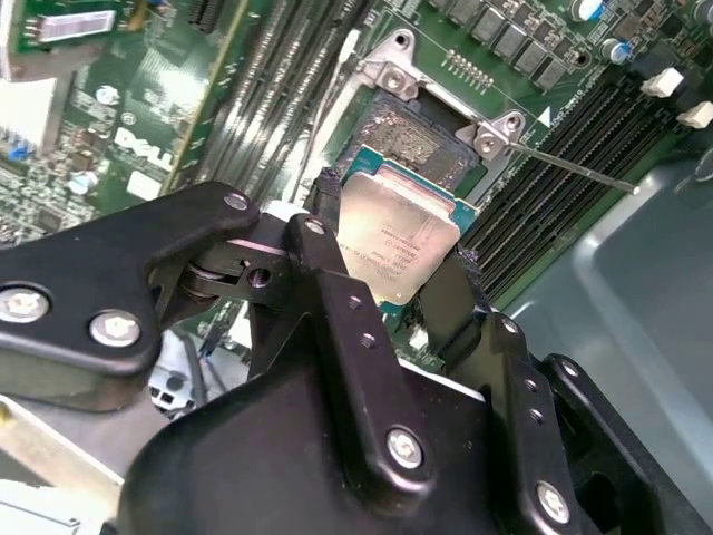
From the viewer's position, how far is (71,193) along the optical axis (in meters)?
0.210

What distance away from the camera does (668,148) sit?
0.598ft

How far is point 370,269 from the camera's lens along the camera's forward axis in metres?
0.154

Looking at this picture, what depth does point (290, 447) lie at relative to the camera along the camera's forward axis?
0.199 ft

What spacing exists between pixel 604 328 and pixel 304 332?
0.140 m

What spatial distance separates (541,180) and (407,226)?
82 mm

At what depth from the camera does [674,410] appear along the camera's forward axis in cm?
13.5

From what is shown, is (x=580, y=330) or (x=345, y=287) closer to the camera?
(x=345, y=287)

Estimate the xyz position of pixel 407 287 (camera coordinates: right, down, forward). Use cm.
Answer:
(1.9, 0.8, 15.8)

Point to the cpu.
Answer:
(397,236)

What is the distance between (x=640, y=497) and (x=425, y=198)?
9.6 centimetres

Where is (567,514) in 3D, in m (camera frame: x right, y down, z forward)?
(0.032, 0.038, 0.066)

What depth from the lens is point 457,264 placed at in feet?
0.476

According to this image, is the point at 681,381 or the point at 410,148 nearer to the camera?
the point at 681,381

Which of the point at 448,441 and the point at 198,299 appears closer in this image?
the point at 448,441

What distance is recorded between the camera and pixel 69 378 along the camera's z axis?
5.6 centimetres

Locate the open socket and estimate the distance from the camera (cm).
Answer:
[418,139], 18.5 cm

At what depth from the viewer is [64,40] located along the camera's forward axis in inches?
4.98

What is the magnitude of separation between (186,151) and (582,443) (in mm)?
157
